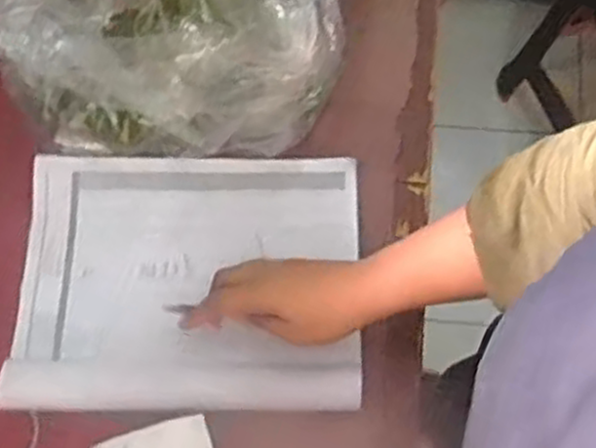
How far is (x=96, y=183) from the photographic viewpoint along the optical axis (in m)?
0.716

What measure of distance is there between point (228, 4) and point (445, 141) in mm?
960

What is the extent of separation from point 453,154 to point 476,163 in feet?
0.164

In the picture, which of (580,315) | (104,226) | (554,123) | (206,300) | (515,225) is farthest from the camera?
(554,123)

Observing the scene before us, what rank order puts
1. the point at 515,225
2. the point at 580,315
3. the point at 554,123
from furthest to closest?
1. the point at 554,123
2. the point at 515,225
3. the point at 580,315

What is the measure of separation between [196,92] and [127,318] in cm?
20.8

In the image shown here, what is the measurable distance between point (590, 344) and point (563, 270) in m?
0.050

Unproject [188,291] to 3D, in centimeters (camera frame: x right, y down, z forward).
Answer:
(-9.6, 5.9, 69.0)

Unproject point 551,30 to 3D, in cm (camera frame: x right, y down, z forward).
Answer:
(47.6, -36.2, 144.1)

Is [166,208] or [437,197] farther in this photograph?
[437,197]

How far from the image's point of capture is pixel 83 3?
71.8 cm

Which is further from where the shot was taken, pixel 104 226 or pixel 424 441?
pixel 104 226

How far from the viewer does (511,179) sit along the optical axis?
0.520 meters

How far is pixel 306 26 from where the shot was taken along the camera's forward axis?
59.7 cm

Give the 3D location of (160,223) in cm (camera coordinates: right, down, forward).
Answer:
(-12.5, -0.1, 70.8)

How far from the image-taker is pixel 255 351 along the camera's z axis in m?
0.653

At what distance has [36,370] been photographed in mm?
655

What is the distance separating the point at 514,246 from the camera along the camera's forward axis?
516mm

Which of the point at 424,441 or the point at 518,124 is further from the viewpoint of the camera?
the point at 518,124

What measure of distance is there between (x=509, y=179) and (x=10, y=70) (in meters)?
0.443

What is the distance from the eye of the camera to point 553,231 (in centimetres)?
50.1

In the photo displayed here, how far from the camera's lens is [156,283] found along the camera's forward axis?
0.690 meters

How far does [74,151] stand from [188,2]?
0.172 metres
